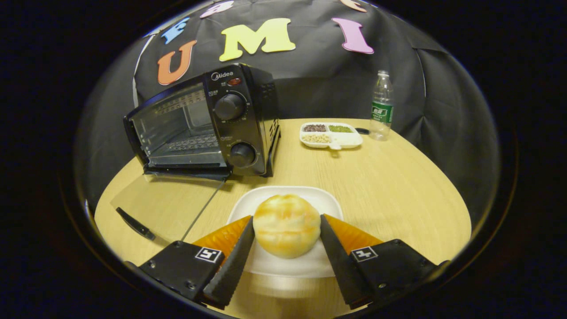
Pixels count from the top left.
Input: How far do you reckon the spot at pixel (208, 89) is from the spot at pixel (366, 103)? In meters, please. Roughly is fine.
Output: Around 0.60 meters, point to point.
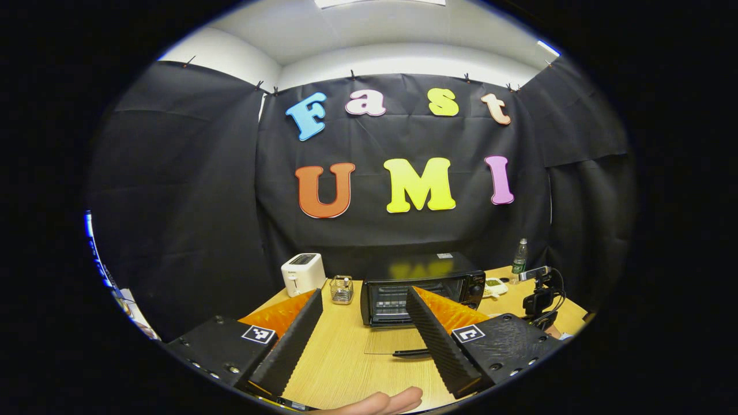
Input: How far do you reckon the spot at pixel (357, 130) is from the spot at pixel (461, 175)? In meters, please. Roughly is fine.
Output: Around 0.60 meters, point to point.
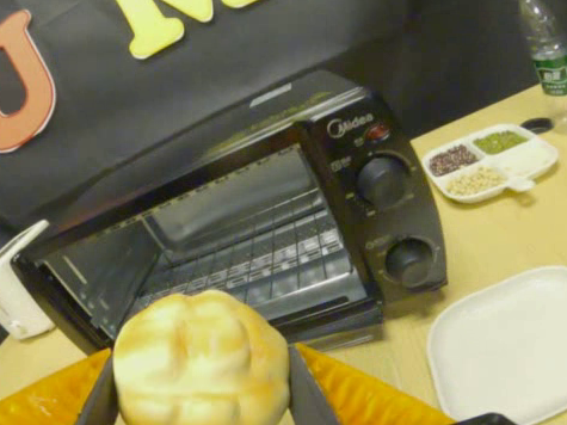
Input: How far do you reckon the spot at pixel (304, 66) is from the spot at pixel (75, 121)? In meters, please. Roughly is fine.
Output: Around 0.46 meters, point to point.
